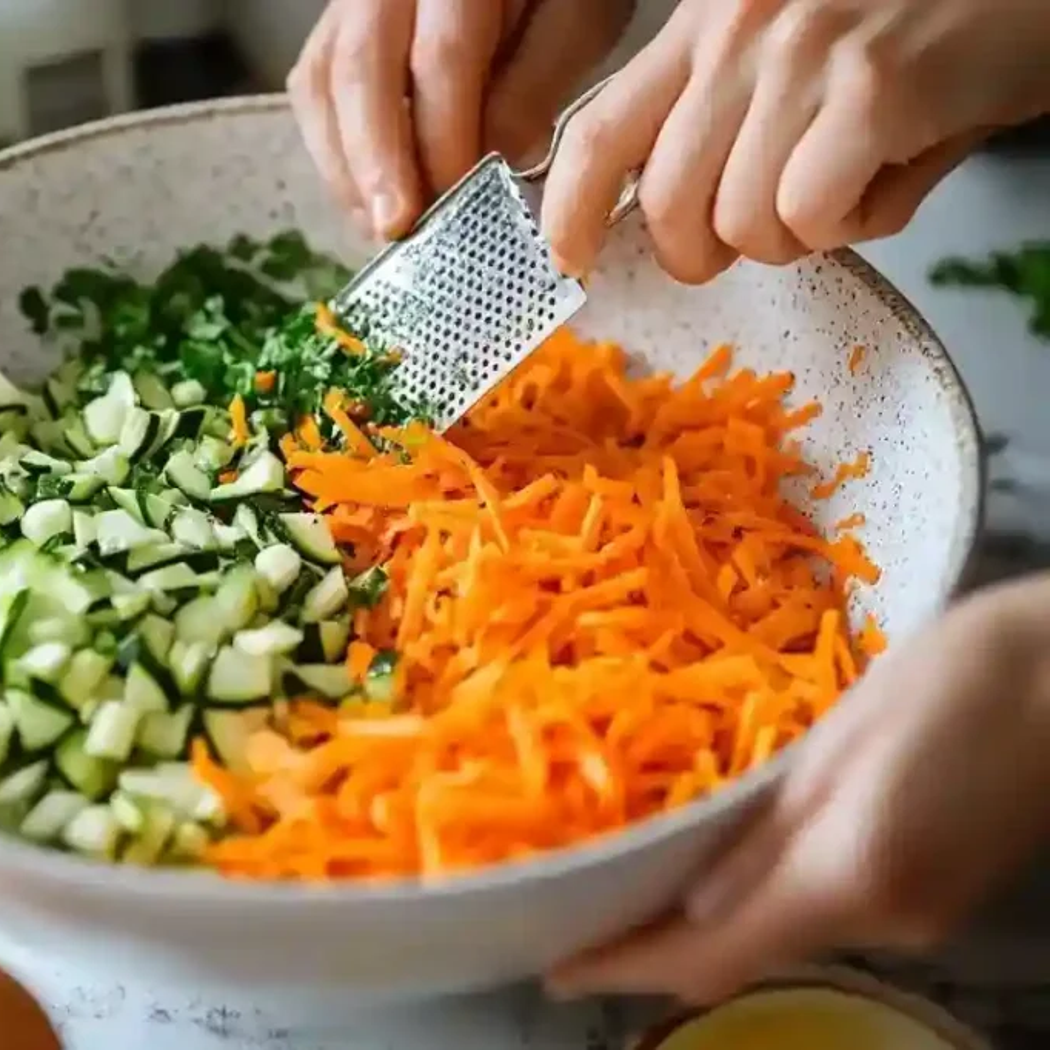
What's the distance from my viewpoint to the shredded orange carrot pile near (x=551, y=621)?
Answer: 0.517 meters
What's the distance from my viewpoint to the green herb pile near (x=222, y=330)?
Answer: 0.630 meters
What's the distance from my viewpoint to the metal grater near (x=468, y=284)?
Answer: 0.580 meters
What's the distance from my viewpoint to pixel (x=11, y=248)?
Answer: 0.634 meters
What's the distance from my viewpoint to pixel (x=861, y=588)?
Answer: 0.540 meters
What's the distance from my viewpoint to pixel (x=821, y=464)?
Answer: 0.578 meters
